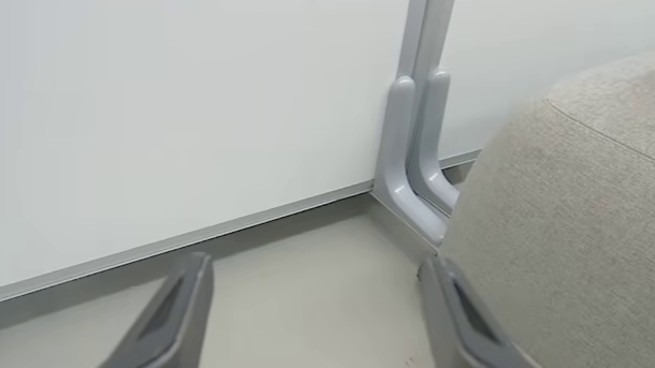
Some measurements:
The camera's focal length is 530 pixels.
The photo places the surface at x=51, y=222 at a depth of 21 in.
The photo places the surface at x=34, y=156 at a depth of 19 in.
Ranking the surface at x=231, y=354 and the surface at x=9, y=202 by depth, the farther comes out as the surface at x=231, y=354.
